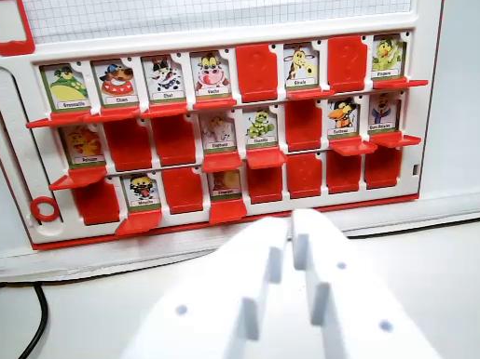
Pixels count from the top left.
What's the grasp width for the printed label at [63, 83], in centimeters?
About 2.5 cm
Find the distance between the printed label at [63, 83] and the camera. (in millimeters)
About 216 mm
